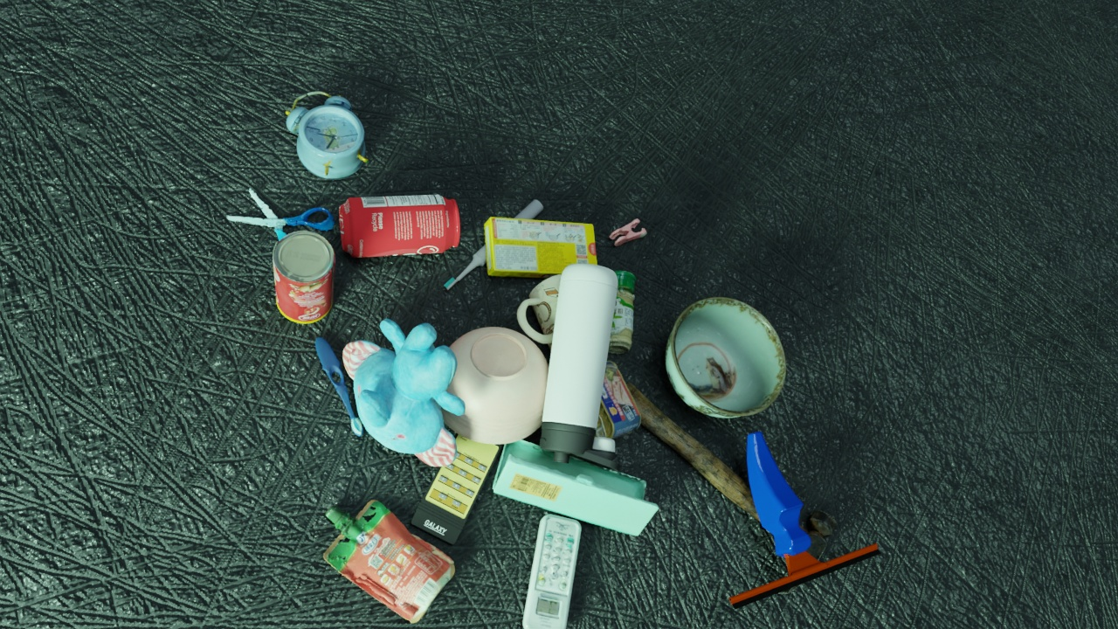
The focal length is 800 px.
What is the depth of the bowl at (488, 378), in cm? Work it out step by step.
Edges: (495, 327), (495, 445)
Real span across the view ≈ 14.0 cm
Span in the image = 445 − 327 = 118 px
Depth = focal length × real span ÷ span in the image = 800 × 14.0 ÷ 118 = 94.9 cm
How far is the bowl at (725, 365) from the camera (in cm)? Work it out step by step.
Edges: (665, 359), (785, 360)
Real span across the view ≈ 15.8 cm
Span in the image = √((785 − 665)² + (360 − 359)²) = 120 px
Depth = focal length × real span ÷ span in the image = 800 × 15.8 ÷ 120 = 105.3 cm
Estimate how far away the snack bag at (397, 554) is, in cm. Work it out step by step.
Edges: (327, 511), (435, 597)
Real span across the view ≈ 15.3 cm
Span in the image = √((435 − 327)² + (597 − 511)²) = 138 px
Depth = focal length × real span ÷ span in the image = 800 × 15.3 ÷ 138 = 88.7 cm
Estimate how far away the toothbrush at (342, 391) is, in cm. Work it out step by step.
Edges: (317, 337), (363, 432)
Real span across the view ≈ 12.5 cm
Span in the image = √((363 − 317)² + (432 − 337)²) = 106 px
Depth = focal length × real span ÷ span in the image = 800 × 12.5 ÷ 106 = 94.3 cm
